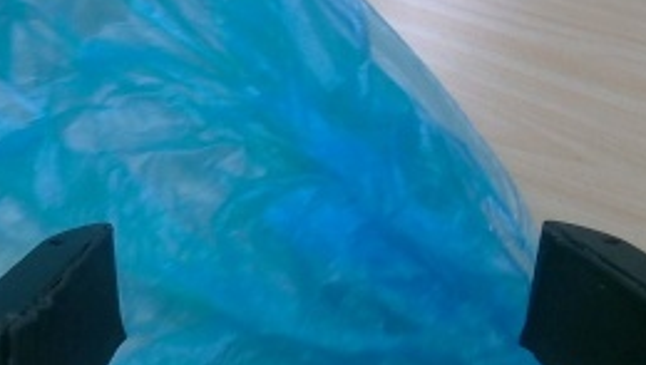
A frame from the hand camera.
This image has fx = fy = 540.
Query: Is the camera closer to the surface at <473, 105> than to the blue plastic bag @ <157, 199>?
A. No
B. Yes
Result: A. No
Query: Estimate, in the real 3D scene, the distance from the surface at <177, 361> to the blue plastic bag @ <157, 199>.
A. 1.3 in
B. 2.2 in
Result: B. 2.2 in
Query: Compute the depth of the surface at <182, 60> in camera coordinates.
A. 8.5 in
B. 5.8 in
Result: A. 8.5 in
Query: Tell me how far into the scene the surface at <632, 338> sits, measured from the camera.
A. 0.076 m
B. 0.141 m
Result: A. 0.076 m
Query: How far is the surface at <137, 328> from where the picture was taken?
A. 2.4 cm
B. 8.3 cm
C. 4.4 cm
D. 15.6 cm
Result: D. 15.6 cm
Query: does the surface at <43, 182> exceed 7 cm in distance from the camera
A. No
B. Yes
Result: B. Yes
